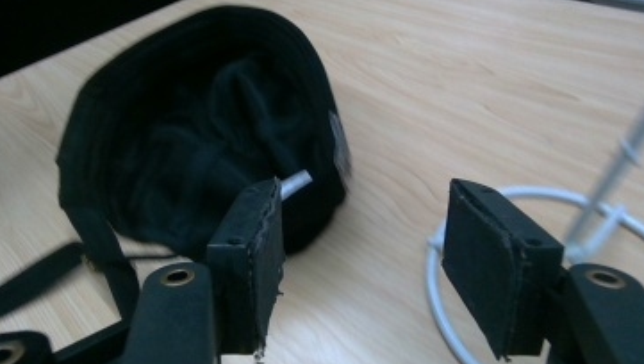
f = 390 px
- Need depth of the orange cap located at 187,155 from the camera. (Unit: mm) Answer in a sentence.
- I don't see any orange cap in this image.
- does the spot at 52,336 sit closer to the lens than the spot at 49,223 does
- yes
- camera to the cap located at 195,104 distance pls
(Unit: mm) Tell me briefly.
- About 302 millimeters.
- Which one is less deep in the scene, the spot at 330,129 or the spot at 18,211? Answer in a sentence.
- The spot at 330,129 is closer to the camera.
